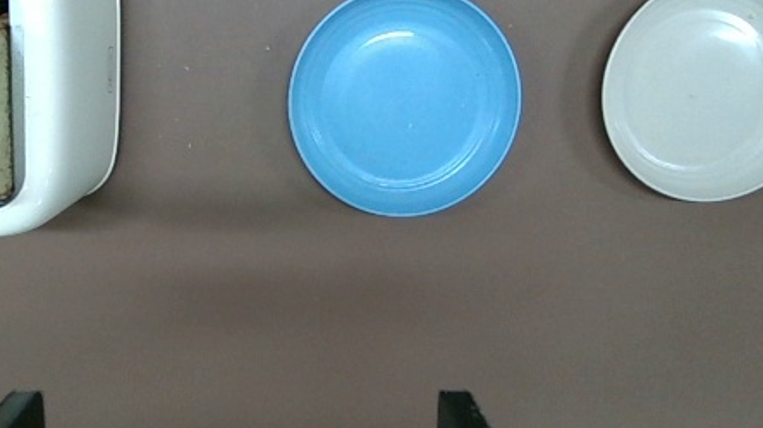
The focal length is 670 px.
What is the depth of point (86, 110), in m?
0.488
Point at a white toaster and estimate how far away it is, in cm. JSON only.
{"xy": [66, 78], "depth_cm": 44.5}
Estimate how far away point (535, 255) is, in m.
0.614
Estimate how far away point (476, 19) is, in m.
0.559
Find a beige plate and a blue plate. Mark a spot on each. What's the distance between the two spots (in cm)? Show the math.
Beige plate: at (714, 86), depth ≈ 58.2 cm
Blue plate: at (404, 98), depth ≈ 58.4 cm
Offset across the image ≈ 27.3 cm
Depth offset = 58.4 − 58.2 = 0.2 cm
Distance = √(offset across the image² + depth offset²) = √(27.3² + 0.2²) = 27.3 cm
